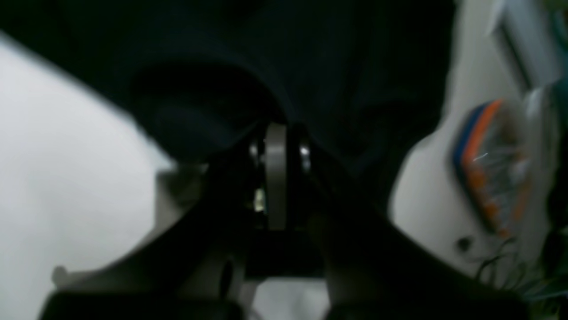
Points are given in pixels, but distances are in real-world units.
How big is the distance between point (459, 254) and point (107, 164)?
1.346 feet

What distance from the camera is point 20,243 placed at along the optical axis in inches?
4.60

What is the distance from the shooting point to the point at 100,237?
5.10 inches

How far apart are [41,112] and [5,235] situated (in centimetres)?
6.1

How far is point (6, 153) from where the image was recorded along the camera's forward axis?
0.112m

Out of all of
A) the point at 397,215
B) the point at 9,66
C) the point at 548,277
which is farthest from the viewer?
the point at 548,277

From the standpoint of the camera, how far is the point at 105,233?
0.130 metres

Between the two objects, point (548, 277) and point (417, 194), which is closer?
point (417, 194)

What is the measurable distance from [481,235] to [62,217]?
1.572ft

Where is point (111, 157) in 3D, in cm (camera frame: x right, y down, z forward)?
(-9.2, -0.2, 12.8)

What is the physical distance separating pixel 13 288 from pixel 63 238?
0.106ft

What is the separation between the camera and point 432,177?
281mm

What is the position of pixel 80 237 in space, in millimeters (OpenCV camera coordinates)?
(-106, 40, 125)

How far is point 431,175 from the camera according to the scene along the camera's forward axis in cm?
28.0

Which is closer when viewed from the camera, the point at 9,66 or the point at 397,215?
the point at 9,66

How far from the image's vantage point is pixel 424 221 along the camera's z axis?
0.918ft

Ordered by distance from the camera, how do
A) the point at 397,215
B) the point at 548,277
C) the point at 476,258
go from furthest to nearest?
the point at 548,277, the point at 476,258, the point at 397,215

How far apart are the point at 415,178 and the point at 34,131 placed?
0.304m

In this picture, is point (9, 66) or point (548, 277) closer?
point (9, 66)

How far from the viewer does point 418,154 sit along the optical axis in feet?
0.873

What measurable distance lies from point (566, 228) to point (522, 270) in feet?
0.669

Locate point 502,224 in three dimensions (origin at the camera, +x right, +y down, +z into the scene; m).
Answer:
(0.323, 0.095, 0.357)

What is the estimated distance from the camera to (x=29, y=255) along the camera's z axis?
0.119 m
